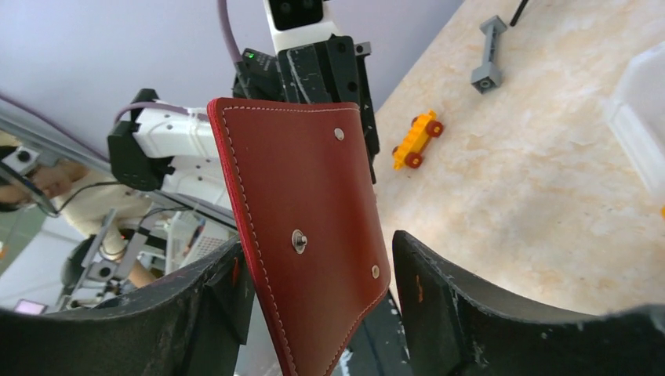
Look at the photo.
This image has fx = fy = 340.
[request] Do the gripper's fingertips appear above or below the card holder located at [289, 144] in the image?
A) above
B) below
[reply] B
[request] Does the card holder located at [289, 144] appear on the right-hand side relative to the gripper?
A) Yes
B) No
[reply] B
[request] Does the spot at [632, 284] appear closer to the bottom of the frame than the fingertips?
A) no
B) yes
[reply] B
